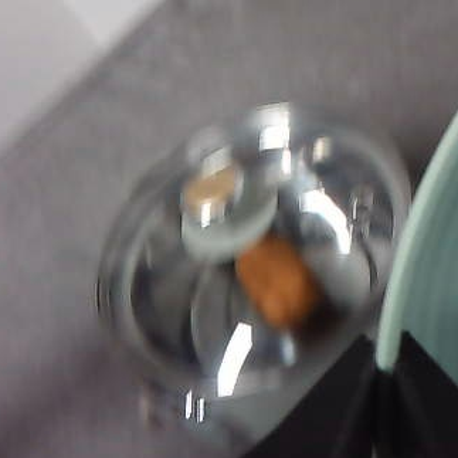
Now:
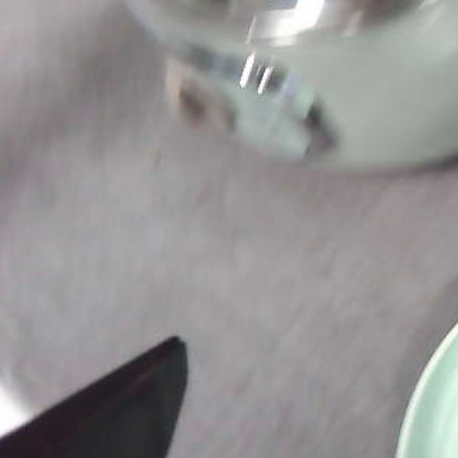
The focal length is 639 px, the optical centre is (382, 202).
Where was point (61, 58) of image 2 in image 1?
[71, 353]
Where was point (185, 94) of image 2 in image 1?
[151, 416]
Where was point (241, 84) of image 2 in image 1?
[185, 415]
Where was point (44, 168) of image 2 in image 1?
[50, 441]
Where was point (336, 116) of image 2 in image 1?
[244, 432]
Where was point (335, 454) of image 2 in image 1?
out of view
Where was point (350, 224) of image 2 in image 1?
out of view
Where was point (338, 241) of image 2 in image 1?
out of view
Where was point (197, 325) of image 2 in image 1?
out of view
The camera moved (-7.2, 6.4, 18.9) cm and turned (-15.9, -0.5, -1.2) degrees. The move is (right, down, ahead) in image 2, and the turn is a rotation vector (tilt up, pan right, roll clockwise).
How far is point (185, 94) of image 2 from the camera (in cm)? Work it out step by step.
Match in image 1: (151, 416)
Lens distortion: small
Without the rotation = (151, 416) rotated by (15.9, 0.5, 1.2) degrees = (166, 226)
Shift in y = 226 - 94 = 132 px
Pixels from centre = 226 - 202 = 24 px
Depth = (focal length · move down - pixels from centre · move ahead) / shift = (639 · 6.4 - 24 · 18.9) / 132 = (4089.6 - 453.6) / 132 = 3636 / 132 = 27.5 cm
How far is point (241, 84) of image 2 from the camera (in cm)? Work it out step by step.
Match in image 1: (185, 415)
Lens distortion: small
Without the rotation = (185, 415) rotated by (15.9, 0.5, 1.2) degrees = (198, 226)
Shift in y = 226 - 84 = 142 px
Pixels from centre = 226 - 202 = 24 px
Depth = (focal length · move down - pixels from centre · move ahead) / shift = (639 · 6.4 - 24 · 18.9) / 142 = (4089.6 - 453.6) / 142 = 3636 / 142 = 25.6 cm
